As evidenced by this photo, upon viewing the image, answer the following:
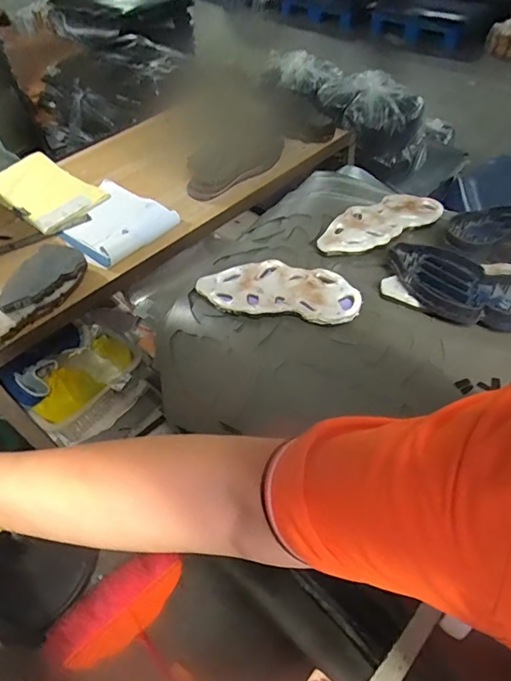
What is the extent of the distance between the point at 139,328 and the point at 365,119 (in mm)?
1085

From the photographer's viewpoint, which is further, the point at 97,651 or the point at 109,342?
the point at 109,342

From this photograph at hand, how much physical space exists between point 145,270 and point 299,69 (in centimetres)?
98.1

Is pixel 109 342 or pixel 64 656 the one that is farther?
pixel 109 342

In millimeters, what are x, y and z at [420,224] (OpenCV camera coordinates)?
(305, -216, 865)

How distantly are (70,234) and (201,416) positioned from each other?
701 mm

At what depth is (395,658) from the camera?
418 mm

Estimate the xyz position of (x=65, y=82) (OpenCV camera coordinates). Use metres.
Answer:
(-0.915, -1.248, 2.251)

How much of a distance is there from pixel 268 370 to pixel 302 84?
4.161 ft

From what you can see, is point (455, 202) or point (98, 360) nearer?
point (98, 360)

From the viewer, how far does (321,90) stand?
1.634m

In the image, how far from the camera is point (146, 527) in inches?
12.58

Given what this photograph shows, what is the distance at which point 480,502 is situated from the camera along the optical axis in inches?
7.81

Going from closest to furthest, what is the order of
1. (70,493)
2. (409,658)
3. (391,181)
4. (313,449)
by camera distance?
(313,449), (70,493), (409,658), (391,181)

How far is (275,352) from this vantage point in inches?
28.21

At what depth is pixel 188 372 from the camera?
2.551 ft

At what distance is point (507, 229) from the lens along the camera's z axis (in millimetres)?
801

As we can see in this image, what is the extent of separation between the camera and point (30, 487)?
0.329m

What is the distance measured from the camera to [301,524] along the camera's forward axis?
25.9 cm

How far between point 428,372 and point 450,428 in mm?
471

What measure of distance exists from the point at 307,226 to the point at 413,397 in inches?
16.87

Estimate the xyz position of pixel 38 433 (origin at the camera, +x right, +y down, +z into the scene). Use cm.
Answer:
(-50.6, 21.9, 108.9)

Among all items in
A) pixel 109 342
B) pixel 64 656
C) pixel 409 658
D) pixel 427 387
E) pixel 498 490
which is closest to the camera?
pixel 498 490
